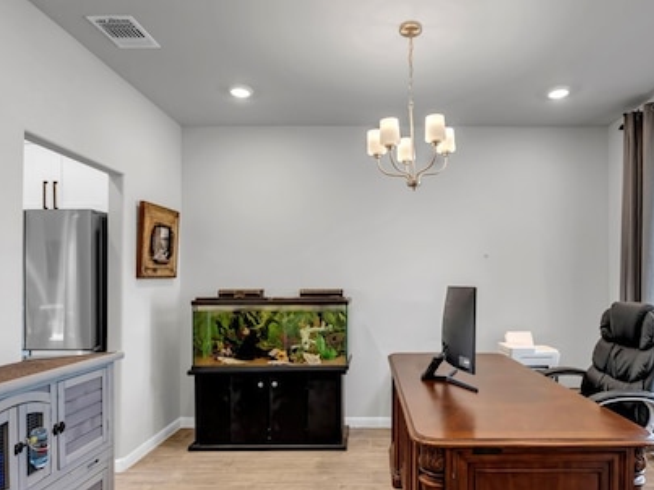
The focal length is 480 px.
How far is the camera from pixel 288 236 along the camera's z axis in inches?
180

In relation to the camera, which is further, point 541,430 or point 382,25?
point 382,25

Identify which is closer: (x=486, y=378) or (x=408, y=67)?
(x=486, y=378)

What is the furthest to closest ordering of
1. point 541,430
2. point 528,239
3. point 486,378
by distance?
point 528,239 > point 486,378 > point 541,430

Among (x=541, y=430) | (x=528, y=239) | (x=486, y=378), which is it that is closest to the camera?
(x=541, y=430)

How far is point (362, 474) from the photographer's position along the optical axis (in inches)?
129

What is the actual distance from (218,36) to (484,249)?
2.82m

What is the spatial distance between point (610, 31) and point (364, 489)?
316 centimetres

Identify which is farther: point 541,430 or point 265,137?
point 265,137

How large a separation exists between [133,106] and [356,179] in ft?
6.22

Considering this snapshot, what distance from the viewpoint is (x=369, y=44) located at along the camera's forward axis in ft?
9.68

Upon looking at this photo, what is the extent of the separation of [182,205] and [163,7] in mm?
2220

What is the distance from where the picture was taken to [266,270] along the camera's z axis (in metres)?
4.57

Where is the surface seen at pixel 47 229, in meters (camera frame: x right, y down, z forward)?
(-1.91, -0.09, 3.55)

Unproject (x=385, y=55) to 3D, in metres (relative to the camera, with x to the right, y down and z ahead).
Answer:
(0.39, -1.18, 3.09)

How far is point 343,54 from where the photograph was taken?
310 cm

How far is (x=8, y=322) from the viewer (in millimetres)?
2399

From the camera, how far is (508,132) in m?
4.45

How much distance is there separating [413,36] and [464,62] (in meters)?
0.53

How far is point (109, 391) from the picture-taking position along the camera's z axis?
94.3 inches

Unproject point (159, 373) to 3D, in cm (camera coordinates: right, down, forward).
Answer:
(-140, 111, 419)

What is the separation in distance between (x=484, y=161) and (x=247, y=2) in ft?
8.78

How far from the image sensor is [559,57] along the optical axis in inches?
119
